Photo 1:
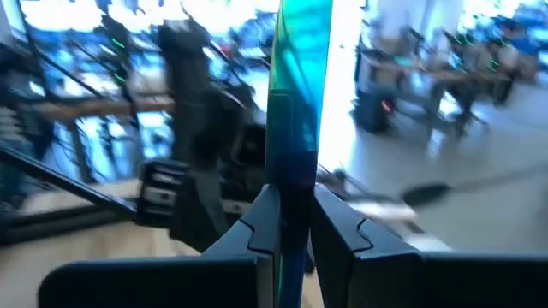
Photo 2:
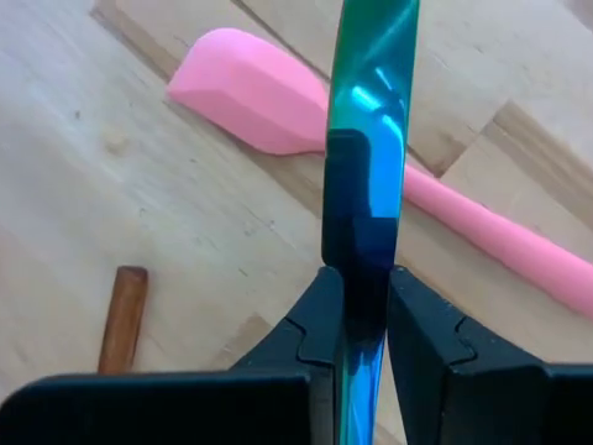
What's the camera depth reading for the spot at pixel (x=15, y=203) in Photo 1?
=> 61.5 cm
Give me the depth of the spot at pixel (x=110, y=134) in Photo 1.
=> 258.0 cm
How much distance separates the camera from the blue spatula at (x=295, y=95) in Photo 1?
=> 9.5 cm
